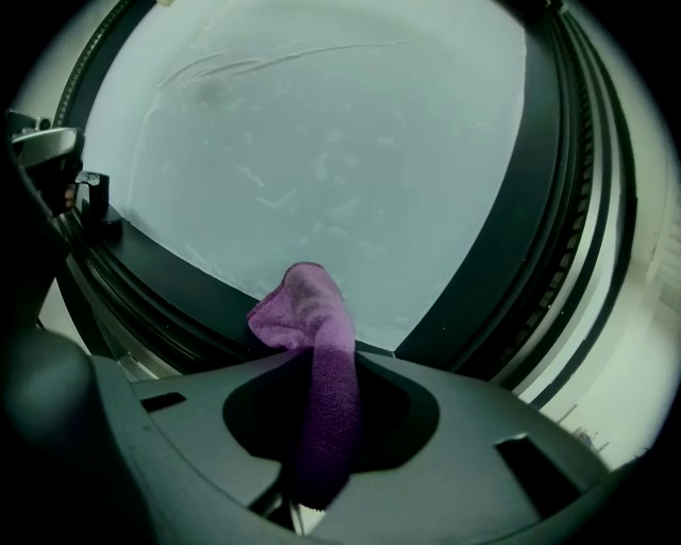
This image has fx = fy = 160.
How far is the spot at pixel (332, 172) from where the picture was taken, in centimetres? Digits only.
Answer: 10.9
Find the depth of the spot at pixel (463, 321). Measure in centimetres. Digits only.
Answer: 10.7
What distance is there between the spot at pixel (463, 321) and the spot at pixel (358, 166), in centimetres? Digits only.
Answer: 14.6
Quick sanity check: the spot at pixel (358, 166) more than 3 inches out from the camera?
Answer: yes
